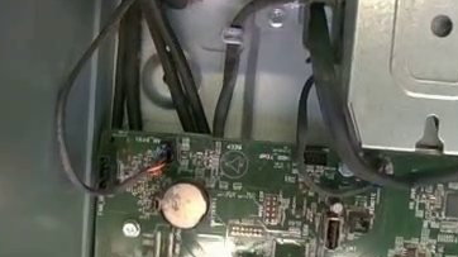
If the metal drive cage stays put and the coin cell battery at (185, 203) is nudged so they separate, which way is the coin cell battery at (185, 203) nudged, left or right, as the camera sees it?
left

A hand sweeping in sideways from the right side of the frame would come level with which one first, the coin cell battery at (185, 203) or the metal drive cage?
the metal drive cage

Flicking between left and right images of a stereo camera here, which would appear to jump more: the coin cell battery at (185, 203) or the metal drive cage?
the metal drive cage

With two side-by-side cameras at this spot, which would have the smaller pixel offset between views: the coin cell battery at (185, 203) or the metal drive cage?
the coin cell battery

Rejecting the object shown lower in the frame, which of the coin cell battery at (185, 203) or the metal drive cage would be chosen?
the metal drive cage

